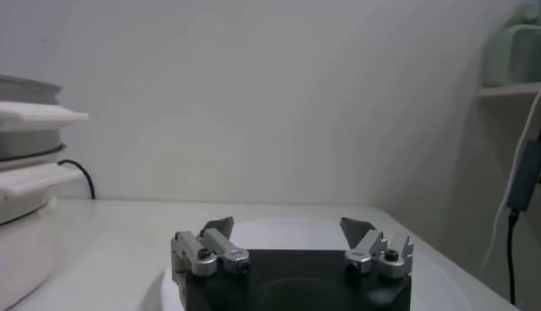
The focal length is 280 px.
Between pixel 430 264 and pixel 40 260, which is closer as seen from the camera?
pixel 40 260

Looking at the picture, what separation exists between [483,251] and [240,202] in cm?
62.4

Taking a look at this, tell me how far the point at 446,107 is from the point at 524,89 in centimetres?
13.6

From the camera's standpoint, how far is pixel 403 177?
25.77 inches

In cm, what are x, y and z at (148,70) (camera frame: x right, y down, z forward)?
(-25.0, -17.5, 58.1)

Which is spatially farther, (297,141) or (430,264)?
(297,141)

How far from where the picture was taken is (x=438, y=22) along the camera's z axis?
1.966 ft

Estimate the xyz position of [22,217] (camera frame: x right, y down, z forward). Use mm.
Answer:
(-247, 62, 283)

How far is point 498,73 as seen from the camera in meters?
0.592

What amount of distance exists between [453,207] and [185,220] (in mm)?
621

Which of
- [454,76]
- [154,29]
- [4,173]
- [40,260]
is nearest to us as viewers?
[4,173]

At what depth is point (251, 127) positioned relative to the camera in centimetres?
61.0

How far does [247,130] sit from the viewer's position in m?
0.611

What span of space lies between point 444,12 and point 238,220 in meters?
0.615

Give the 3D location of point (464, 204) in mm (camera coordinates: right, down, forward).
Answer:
(474, 120, 677)

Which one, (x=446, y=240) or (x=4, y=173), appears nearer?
(x=4, y=173)

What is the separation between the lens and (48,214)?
0.317 m

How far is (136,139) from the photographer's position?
23.55 inches

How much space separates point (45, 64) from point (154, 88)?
22.1 centimetres

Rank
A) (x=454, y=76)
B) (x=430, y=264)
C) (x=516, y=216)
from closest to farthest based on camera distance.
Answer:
(x=430, y=264)
(x=516, y=216)
(x=454, y=76)

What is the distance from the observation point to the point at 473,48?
0.615 meters

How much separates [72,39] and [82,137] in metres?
0.197

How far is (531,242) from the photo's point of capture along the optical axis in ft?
2.212
